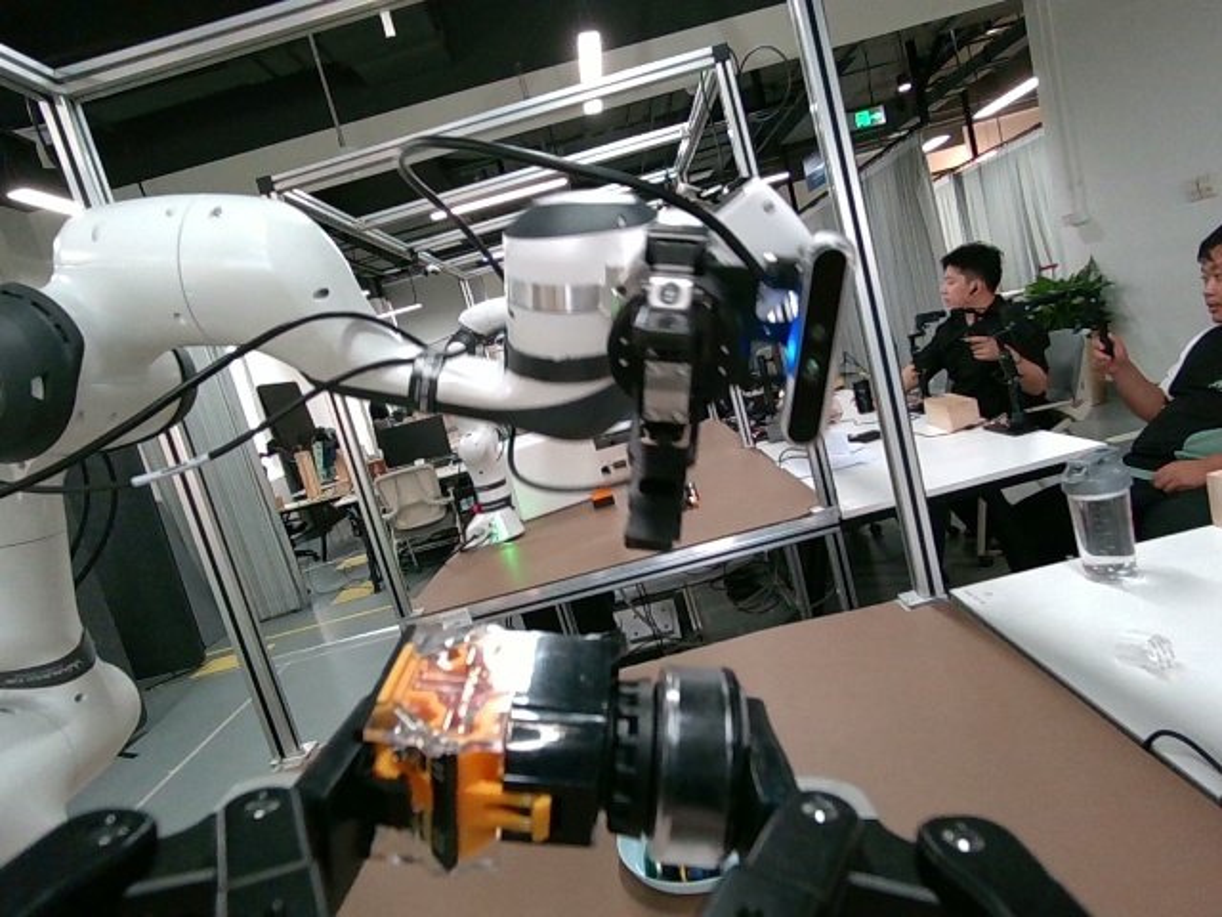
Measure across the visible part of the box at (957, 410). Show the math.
Physical size ≈ 17.3 cm
Endpoints: (927, 417), (978, 407)
Size in the image = √((978 − 927)² + (417 − 407)²) = 52 px
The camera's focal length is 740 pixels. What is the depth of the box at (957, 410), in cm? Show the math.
Depth = focal length × physical size ÷ size in the image = 740 × 17.3 ÷ 52 = 246.2 cm
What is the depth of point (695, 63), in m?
1.828
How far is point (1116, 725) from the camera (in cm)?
83.0
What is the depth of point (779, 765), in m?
0.126
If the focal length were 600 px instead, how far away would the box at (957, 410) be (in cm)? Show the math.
Depth = focal length × physical size ÷ size in the image = 600 × 17.3 ÷ 52 = 199.6 cm
